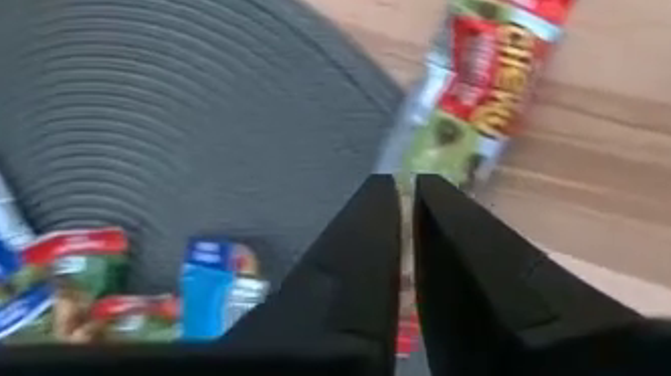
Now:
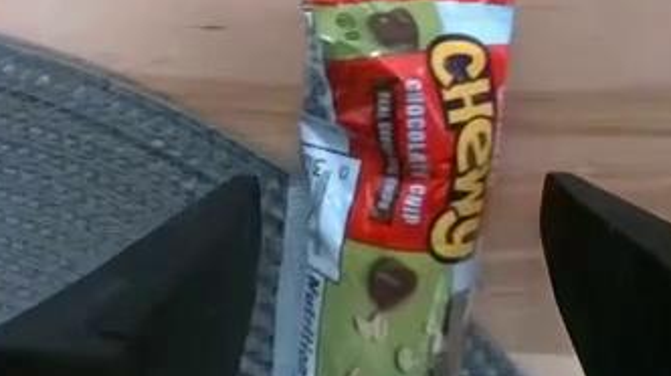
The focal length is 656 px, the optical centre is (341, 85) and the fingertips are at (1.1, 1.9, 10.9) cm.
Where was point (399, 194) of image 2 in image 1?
[465, 91]
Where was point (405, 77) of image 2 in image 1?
[484, 33]
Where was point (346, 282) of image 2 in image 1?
[427, 127]
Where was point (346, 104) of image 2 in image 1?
[454, 37]
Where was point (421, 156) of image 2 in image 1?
[481, 73]
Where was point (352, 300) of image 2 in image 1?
[428, 137]
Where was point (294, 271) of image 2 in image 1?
[403, 122]
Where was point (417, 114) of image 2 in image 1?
[486, 52]
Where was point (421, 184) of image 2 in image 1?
[478, 88]
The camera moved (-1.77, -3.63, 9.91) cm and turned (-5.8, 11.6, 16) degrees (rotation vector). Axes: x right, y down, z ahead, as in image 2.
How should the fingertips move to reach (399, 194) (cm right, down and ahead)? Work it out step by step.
Match in image 1: (465, 91)
Lens distortion: small
With the camera's turn undone = (465, 91) rotated by (5.8, -11.6, -16) degrees = (320, 10)
Disparity in y = 10 - 194 = -184 px
Pixels from centre = 10 - 85 = -75 px
Depth = (focal length * move down - pixels from centre * move ahead) / disparity = (656 * (-3.63) - (-75) * 9.91) / (-184) = (-2381.28 - (-743.25)) / (-184) = -1638.03 / (-184) = 8.9 cm
Right of the camera = (x - centre x) * depth / focal length = (399 - 341) * 8.9 / 656 = 0.8 cm
Down from the camera = (y - centre y) * depth / focal length = (194 - 85) * 8.9 / 656 = 1.5 cm
Offset = (right, down, depth) - fingertips = (0.8, 1.5, 8.9) - (1.1, 1.9, 10.9) = (-0.3, -0.4, -2.0) cm
Between the fingers? maybe
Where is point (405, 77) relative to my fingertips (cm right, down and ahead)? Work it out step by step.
Match in image 1: (484, 33)
Lens distortion: small
With the camera's turn undone = (484, 33) rotated by (5.8, -11.6, -16) degrees = (323, -51)
Disparity in y = -51 - 77 = -128 px
Pixels from centre = -51 - 85 = -136 px
Depth = (focal length * move down - pixels from centre * move ahead) / disparity = (656 * (-3.63) - (-136) * 9.91) / (-128) = (-2381.28 - (-1347.76)) / (-128) = -1033.52 / (-128) = 8.1 cm
Right of the camera = (x - centre x) * depth / focal length = (405 - 341) * 8.1 / 656 = 0.8 cm
Down from the camera = (y - centre y) * depth / focal length = (77 - 85) * 8.1 / 656 = -0.1 cm
Offset = (right, down, depth) - fingertips = (0.8, -0.1, 8.1) - (1.1, 1.9, 10.9) = (-0.3, -2.0, -2.8) cm
Between the fingers? no
